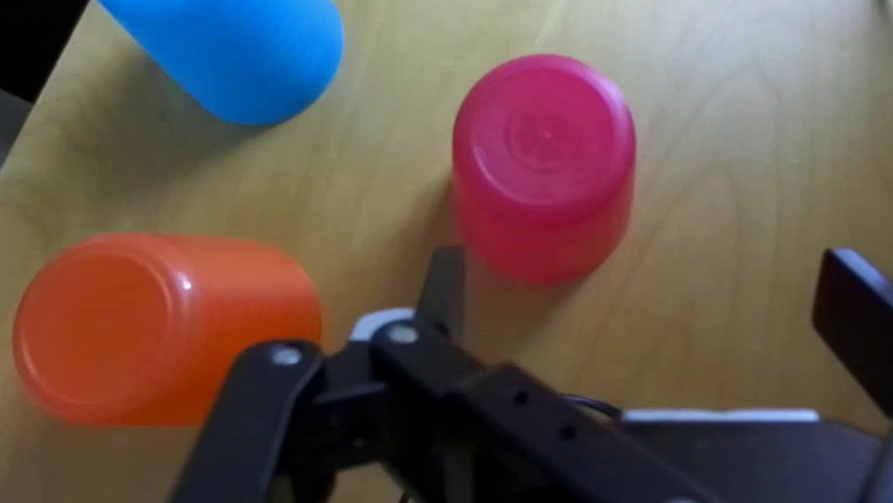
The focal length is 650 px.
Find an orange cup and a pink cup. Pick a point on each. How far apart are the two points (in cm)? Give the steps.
Orange cup: at (163, 331), depth: about 18.9 cm
Pink cup: at (545, 166), depth: about 19.4 cm
Gap in the image plane: about 12.1 cm
Depth gap = 19.4 - 18.9 = 0.5 cm
Distance = sqrt(gap in the image plane^2 + depth gap^2) = sqrt(12.1^2 + 0.5^2) = 12.1 cm
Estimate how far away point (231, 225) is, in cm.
28.3
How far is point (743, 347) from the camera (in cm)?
26.6
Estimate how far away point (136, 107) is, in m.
0.29
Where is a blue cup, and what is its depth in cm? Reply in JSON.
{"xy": [218, 4], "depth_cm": 22.4}
